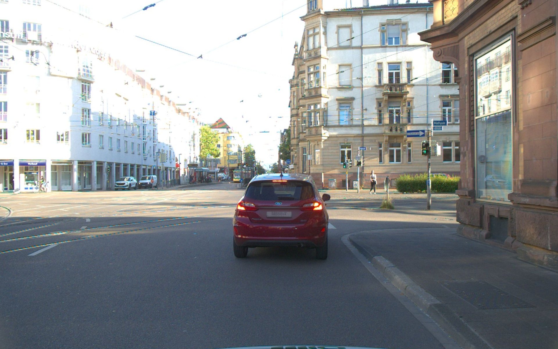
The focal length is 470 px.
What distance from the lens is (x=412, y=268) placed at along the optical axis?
7.01 meters

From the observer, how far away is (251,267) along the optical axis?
7582 millimetres

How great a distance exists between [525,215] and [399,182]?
32473mm

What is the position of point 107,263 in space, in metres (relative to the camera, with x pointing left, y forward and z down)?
(2.99, 7.94, 1.48)

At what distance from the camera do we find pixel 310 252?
8.92m

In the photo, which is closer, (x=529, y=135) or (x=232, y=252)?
(x=529, y=135)

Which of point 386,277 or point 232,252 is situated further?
point 232,252

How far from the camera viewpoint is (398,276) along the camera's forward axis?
673 centimetres

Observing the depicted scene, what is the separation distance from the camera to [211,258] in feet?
27.5

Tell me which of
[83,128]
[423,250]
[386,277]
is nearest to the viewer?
[386,277]

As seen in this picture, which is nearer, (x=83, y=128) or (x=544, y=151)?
(x=544, y=151)

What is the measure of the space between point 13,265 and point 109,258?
151 cm

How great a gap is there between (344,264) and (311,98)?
1694 inches

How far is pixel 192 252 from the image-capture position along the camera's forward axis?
9.08 metres

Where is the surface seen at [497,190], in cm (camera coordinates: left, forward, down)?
(-463, 1012, 38)

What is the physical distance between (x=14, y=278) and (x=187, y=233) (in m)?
5.47

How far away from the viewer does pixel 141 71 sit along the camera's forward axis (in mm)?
77380

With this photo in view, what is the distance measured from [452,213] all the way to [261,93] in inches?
1149

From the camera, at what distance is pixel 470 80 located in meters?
10.6

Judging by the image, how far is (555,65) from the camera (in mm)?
6911

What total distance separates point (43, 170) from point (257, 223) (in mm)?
53576

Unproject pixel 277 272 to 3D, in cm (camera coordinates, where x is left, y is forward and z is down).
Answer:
(10, 746, 154)

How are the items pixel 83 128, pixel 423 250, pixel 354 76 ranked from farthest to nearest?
pixel 83 128 > pixel 354 76 > pixel 423 250
